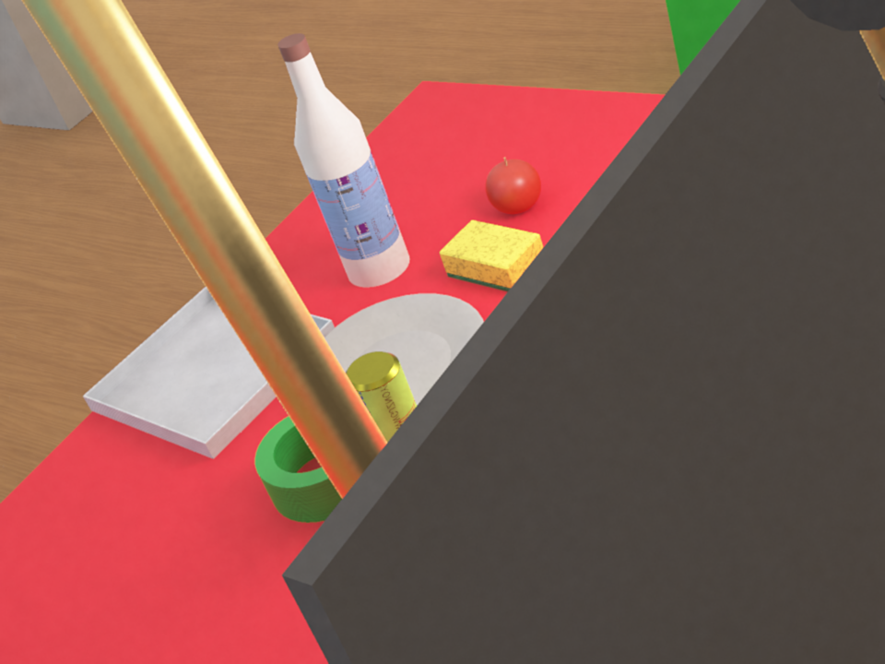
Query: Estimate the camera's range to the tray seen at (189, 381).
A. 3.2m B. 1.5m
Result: B.
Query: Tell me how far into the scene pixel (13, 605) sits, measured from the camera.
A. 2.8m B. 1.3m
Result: B.
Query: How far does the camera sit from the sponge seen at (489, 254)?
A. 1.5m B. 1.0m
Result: A.
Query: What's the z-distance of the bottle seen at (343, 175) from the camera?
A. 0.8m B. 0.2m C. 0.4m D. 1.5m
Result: D.
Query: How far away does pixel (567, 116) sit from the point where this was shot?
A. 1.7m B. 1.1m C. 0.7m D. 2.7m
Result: A.
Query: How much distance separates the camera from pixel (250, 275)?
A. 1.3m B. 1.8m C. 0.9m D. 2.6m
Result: C.
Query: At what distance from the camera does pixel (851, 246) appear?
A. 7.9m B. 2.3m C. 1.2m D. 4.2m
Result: C.
